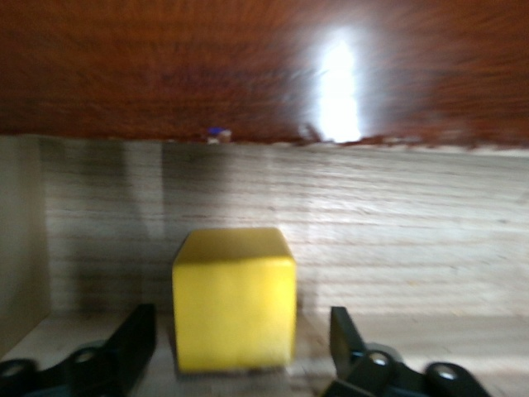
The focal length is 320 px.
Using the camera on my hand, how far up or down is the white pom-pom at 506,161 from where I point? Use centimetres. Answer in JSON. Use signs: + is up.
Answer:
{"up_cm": null}
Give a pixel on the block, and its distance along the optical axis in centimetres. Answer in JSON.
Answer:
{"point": [233, 298], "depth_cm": 12.9}
